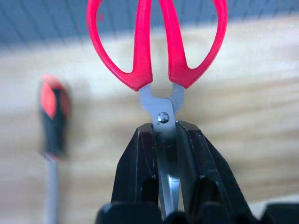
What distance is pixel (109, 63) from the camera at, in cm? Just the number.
10.7

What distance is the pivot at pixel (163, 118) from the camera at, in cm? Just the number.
9.9

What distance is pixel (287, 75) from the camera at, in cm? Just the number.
22.4

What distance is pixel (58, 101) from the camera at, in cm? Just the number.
18.0

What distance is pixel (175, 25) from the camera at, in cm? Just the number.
9.9

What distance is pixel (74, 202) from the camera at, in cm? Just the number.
16.5

